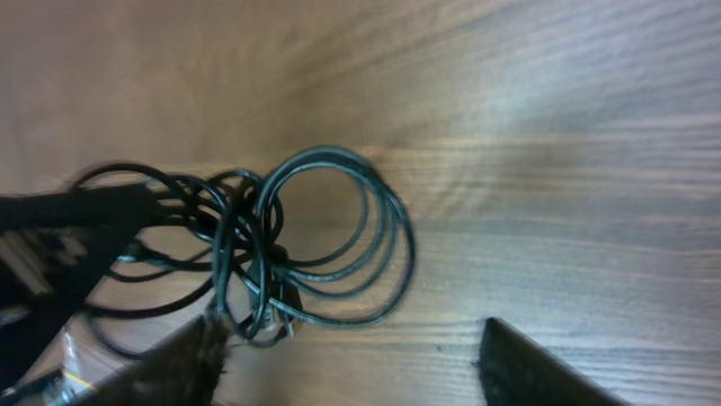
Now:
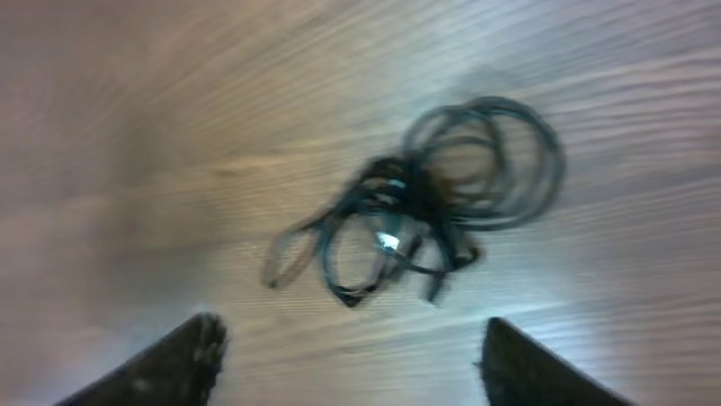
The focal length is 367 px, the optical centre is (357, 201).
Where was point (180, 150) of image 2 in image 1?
[308, 130]
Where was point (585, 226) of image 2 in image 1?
out of view
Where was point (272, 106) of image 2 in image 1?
[408, 101]
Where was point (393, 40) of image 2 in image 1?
[550, 52]
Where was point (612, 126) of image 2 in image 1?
out of view
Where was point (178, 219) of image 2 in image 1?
[292, 193]
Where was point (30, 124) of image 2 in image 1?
[177, 89]
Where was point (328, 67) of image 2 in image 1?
[474, 71]
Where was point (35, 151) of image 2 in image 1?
[175, 113]
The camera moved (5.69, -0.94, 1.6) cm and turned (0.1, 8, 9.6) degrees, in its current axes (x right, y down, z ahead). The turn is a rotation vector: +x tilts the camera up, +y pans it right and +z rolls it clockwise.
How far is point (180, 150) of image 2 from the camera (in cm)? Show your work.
In image 1: (308, 130)
Lens distortion: small
Without the rotation = (308, 130) rotated by (-0.1, -8, -9.6) degrees = (243, 142)
Parallax in x = 243 - 180 = 63 px
Pixels from centre = 243 - 357 = -114 px
Depth = (focal length * move right - pixels from centre * move ahead) / parallax = (367 * 5.69 - (-114) * 1.6) / 63 = (2088.23 - (-182.4)) / 63 = 2270.63 / 63 = 36.0 cm
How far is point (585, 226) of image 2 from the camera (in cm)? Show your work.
In image 1: out of view, so can't triangulate
Estimated depth ~ 26.0 cm
